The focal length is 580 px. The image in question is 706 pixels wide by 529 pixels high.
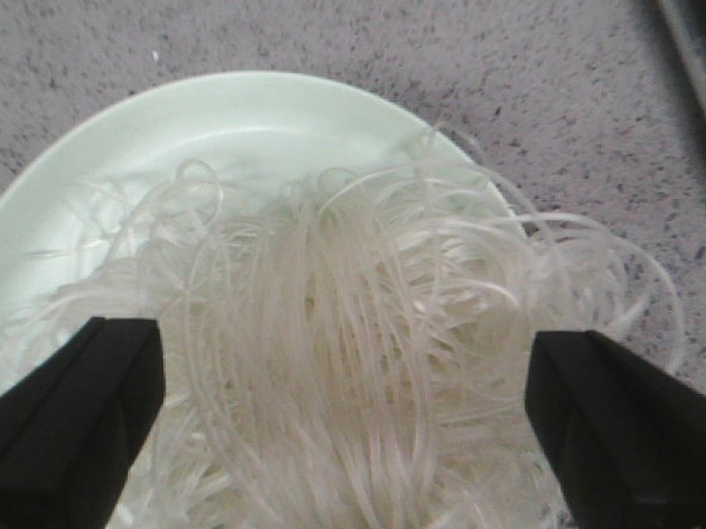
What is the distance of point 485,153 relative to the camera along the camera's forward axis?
0.208 meters

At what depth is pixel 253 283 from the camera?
0.150 meters

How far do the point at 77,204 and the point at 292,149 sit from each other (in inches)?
2.76

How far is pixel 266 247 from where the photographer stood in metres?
0.160

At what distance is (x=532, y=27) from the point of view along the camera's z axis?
219mm

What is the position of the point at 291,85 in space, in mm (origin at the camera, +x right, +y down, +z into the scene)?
(-20, -58, 186)

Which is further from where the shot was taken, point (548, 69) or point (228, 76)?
point (548, 69)

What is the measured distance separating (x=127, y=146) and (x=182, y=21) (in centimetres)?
5.5

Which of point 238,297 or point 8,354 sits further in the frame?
point 8,354

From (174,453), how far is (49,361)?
0.183 feet

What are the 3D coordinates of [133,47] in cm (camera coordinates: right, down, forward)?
(-7.7, -7.6, 20.1)

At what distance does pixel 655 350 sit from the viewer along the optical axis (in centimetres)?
20.2

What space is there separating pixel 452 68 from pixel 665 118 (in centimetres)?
8.3

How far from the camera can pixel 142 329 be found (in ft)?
0.337

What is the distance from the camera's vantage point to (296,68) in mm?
206

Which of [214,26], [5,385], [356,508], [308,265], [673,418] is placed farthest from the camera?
[214,26]

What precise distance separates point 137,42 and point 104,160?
50mm

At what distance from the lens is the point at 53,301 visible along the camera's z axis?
179 mm

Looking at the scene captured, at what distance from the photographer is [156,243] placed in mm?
187

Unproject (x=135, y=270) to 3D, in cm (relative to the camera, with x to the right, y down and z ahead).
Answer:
(-6.9, 0.2, 18.4)

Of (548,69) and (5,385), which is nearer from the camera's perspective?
(5,385)

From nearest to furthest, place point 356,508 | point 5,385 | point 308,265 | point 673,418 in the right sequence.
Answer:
point 673,418
point 356,508
point 308,265
point 5,385

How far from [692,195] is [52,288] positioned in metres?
0.222
